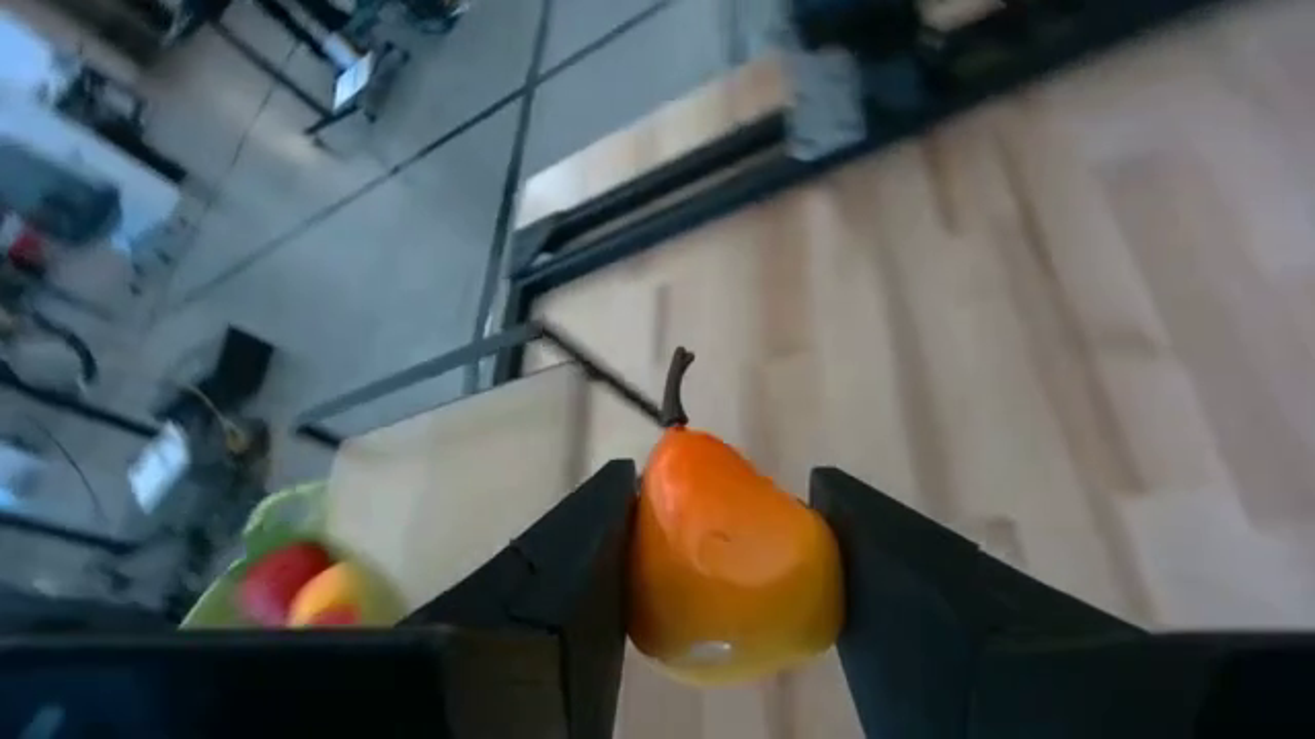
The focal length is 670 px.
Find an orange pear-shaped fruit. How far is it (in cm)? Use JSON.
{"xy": [726, 565], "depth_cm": 8.3}
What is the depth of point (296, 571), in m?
0.255
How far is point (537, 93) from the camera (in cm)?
287.0
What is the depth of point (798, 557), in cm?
8.4
